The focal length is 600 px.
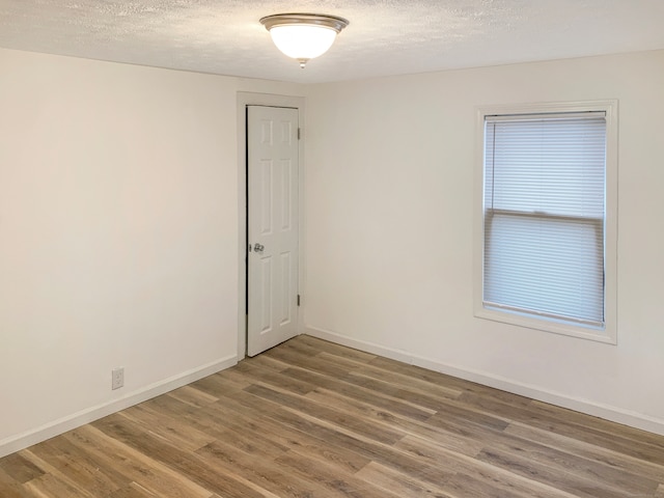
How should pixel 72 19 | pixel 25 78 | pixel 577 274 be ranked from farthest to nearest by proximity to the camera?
1. pixel 577 274
2. pixel 25 78
3. pixel 72 19

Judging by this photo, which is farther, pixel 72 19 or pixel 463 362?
pixel 463 362

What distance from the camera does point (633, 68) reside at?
355cm

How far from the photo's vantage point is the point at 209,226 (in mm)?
4504

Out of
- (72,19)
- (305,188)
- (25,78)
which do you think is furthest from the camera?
(305,188)

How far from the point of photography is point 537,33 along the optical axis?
2.90 m

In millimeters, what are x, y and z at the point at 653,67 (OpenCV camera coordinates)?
(1882, -1061, 3488)

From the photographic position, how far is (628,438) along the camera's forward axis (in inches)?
142

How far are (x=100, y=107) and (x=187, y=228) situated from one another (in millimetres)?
1043

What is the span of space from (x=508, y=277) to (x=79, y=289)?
2.88 meters

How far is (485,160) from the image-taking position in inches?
167

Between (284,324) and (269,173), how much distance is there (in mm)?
1352

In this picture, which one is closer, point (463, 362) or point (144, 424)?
point (144, 424)

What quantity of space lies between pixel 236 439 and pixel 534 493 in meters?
1.72

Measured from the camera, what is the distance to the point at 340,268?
522 cm

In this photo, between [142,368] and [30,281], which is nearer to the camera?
[30,281]

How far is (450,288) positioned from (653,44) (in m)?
2.09

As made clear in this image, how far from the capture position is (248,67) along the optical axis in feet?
13.2

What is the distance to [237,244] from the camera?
4.75m

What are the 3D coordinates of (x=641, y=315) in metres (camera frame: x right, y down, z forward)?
(1.91, 0.41, 3.68)

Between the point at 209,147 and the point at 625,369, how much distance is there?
3229mm

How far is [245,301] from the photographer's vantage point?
4914mm

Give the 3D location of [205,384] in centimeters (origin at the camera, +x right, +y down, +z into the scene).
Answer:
(-94, 101, 444)
